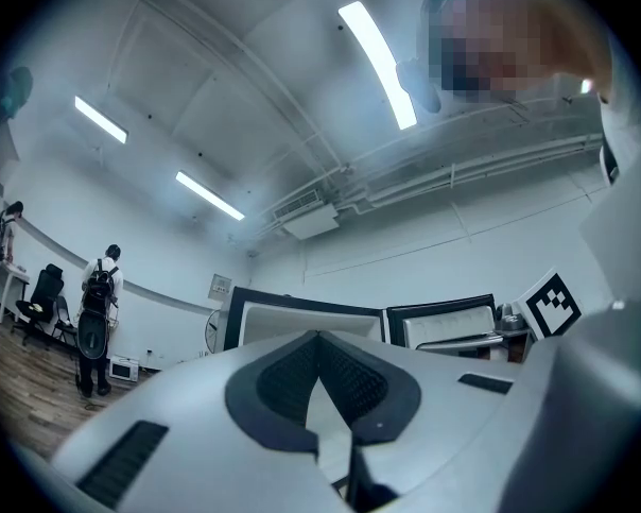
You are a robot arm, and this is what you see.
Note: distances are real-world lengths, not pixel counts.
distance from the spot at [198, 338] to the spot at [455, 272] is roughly 4.7 meters
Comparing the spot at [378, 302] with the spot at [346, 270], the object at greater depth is the spot at [346, 270].
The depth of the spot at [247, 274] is 4.1 meters.
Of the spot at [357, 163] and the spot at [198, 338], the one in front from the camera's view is the spot at [357, 163].
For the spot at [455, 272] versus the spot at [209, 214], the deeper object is the spot at [209, 214].
